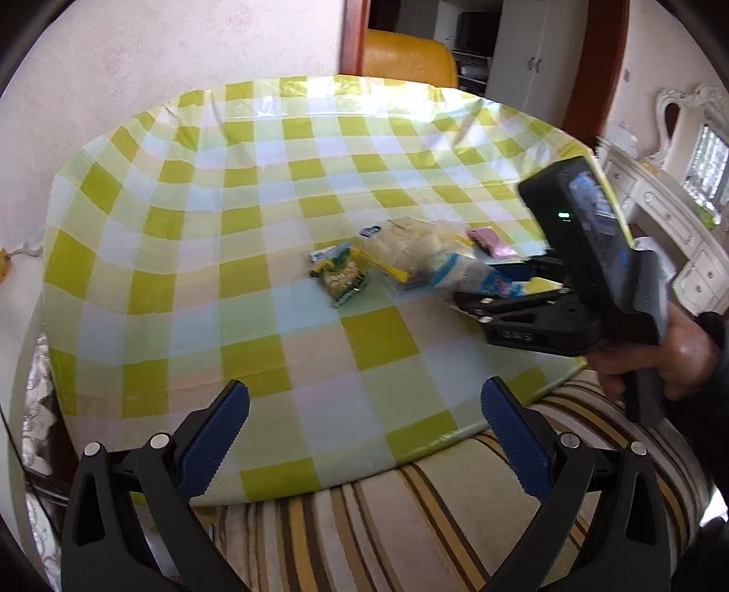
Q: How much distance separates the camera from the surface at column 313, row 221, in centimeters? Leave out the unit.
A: 34.8
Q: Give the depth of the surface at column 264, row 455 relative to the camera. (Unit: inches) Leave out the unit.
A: 6.8
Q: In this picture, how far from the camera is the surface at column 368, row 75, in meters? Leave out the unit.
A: 1.029
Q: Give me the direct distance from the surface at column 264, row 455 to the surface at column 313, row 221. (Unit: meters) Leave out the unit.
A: 0.278
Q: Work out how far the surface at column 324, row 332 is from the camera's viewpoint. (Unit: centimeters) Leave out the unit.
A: 24.4
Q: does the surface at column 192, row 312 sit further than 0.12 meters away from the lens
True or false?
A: True
